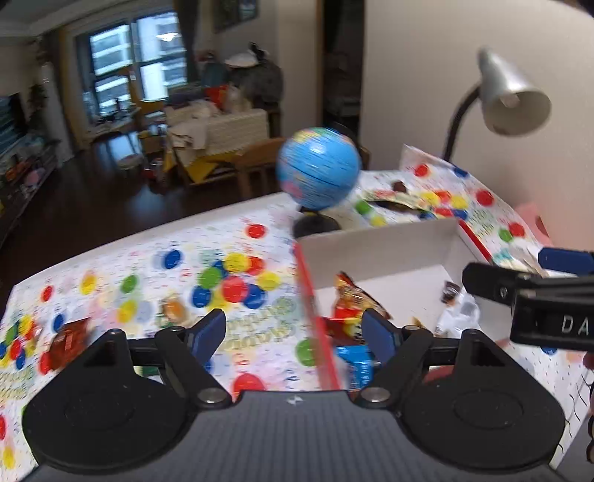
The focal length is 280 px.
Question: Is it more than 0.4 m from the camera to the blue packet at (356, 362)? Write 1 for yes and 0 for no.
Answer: 0

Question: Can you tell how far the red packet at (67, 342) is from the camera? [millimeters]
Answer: 300 mm.

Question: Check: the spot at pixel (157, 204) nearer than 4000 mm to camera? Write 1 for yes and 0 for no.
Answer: 1

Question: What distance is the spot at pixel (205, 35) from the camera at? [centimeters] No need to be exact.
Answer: 326 cm.

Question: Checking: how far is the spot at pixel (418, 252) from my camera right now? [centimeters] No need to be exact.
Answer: 43 cm.

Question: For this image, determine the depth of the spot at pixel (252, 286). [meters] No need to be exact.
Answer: 0.45 m.

